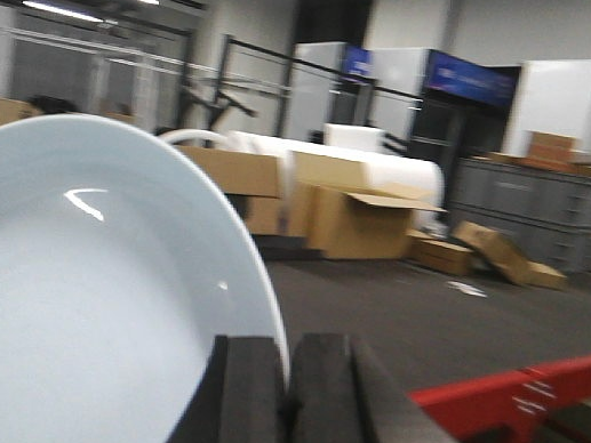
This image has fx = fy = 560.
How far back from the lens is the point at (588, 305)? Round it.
about 177 cm
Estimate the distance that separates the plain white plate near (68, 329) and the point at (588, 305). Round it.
about 187 cm
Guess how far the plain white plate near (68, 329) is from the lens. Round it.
about 19 cm
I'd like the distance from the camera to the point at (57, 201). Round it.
about 20 cm
